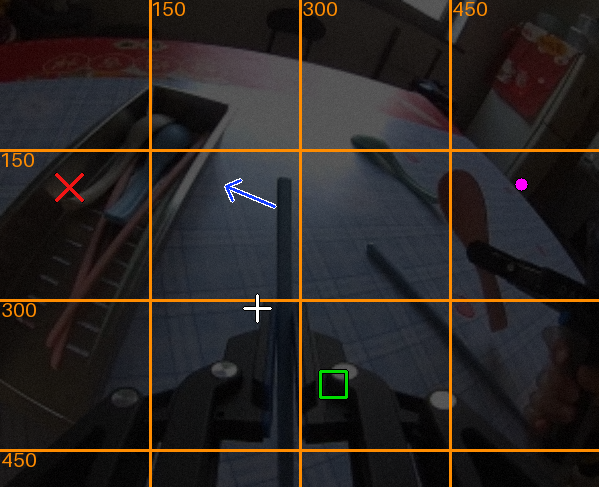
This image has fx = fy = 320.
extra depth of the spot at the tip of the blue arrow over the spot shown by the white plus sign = 6.3 cm.
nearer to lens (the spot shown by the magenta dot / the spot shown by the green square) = The spot shown by the green square.
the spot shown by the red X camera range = 17.9 cm.
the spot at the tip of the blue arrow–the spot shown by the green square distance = 21.2 cm.
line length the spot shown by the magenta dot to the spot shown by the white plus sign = 206.0 cm.
